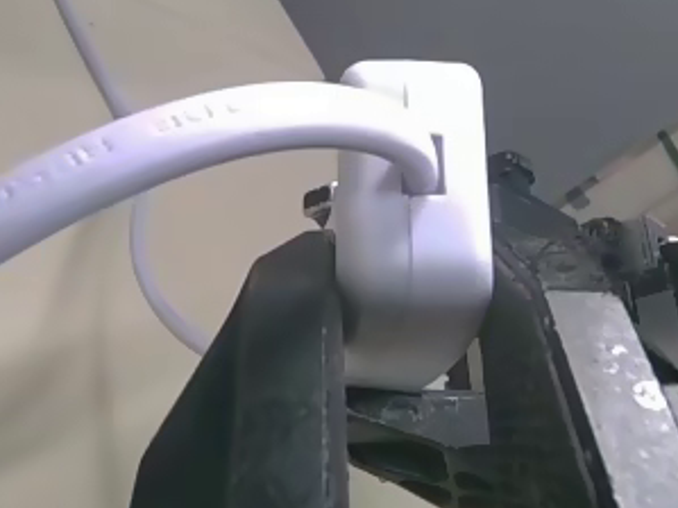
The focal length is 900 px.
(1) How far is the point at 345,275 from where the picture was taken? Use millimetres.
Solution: 86 mm
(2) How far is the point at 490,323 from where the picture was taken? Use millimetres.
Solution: 85 mm
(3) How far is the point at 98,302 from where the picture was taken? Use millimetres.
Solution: 271 mm
